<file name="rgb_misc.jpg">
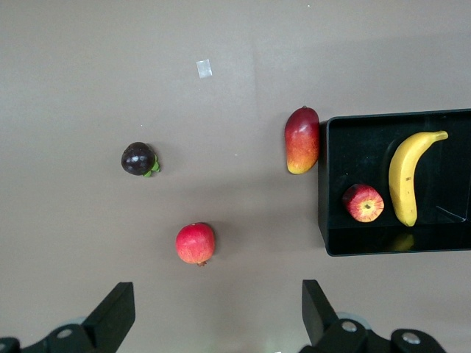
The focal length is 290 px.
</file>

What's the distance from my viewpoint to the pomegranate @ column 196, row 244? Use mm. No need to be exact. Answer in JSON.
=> {"estimate_mm": 537}
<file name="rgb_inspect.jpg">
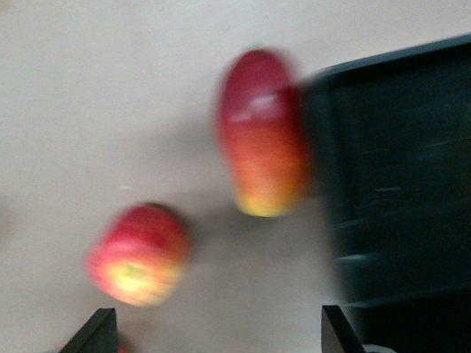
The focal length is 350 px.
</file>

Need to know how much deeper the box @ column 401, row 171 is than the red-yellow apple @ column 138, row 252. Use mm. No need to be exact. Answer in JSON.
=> {"estimate_mm": 37}
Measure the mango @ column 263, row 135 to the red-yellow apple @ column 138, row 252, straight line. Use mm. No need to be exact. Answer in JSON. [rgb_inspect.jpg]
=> {"estimate_mm": 120}
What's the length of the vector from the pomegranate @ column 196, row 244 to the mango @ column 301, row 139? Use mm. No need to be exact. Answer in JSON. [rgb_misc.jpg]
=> {"estimate_mm": 272}
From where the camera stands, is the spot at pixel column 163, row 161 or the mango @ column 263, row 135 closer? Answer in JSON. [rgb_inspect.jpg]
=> {"estimate": "mango @ column 263, row 135"}
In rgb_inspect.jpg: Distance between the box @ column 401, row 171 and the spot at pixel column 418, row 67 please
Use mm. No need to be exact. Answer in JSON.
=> {"estimate_mm": 81}
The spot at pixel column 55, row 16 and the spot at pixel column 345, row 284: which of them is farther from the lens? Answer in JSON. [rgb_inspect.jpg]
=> {"estimate": "spot at pixel column 345, row 284"}
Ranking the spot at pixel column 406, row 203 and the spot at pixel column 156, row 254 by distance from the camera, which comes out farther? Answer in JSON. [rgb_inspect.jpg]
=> {"estimate": "spot at pixel column 406, row 203"}
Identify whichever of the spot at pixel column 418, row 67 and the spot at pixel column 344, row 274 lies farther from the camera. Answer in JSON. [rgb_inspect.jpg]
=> {"estimate": "spot at pixel column 344, row 274"}
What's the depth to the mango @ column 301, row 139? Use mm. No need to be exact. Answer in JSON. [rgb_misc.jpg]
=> {"estimate_mm": 492}
